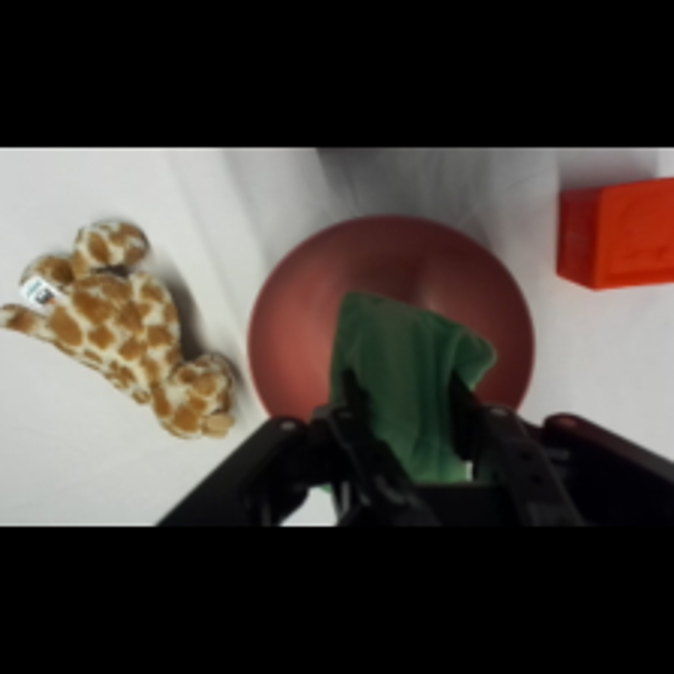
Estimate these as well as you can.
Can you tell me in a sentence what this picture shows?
A black gripper is at a green cloth over a reddish bowl, with a spotted plush toy and a red block on the white surface nearby.

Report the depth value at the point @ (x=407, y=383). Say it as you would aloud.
fourteen centimetres

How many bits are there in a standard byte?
Eight bits

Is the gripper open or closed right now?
Partly open, around the cloth

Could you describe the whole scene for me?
A round, reddish bowl sits in the middle of a white surface, with a green cloth over part of it and black gripper fingers reaching in from the bottom. A brown-and-white spotted plush toy lies on the left, and a bright red-orange block is at the right edge. Black bands run across the top and bottom of the image.

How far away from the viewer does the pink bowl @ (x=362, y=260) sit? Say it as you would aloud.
twenty-six centimetres

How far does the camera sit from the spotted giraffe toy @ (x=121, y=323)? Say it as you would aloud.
twenty-six centimetres

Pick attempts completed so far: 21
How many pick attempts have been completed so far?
So far, 21 pick attempts have been completed.

